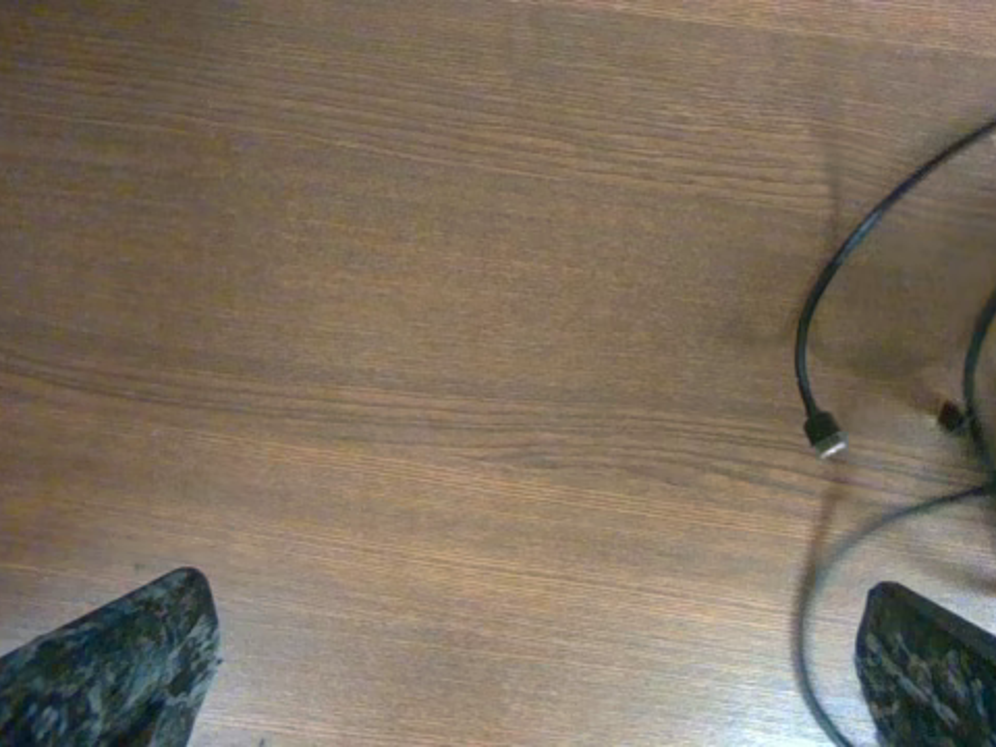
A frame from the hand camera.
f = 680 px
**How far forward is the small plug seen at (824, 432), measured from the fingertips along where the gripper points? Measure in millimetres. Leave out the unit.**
260

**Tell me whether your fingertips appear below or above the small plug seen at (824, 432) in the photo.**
below

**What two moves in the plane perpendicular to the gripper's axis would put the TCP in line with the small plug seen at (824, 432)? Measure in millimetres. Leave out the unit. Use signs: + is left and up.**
-156, -127

